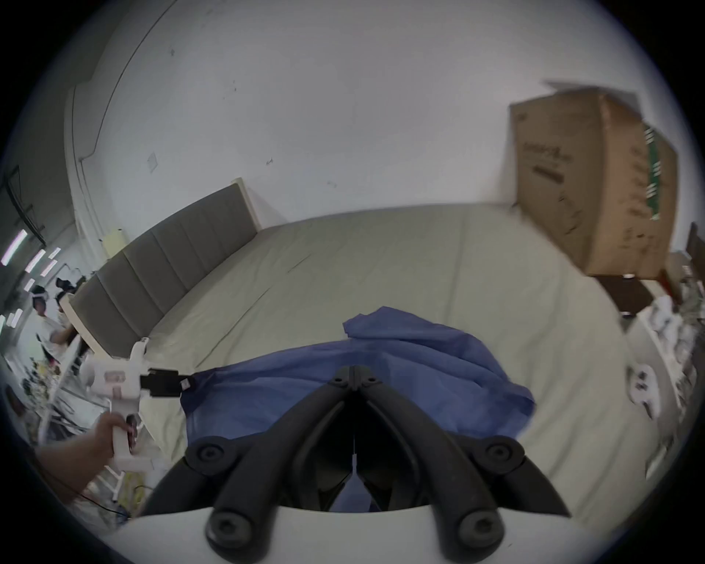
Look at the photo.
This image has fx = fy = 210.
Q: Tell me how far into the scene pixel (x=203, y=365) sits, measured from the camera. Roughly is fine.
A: approx. 16 inches
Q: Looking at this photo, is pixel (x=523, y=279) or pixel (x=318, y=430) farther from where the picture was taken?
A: pixel (x=523, y=279)
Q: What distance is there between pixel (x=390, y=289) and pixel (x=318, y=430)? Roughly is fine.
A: approx. 17 inches
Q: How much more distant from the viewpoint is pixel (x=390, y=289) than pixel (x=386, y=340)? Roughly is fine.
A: approx. 5 inches
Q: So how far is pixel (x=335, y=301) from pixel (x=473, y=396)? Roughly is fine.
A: approx. 14 inches
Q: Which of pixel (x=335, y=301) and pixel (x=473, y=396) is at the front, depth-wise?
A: pixel (x=473, y=396)
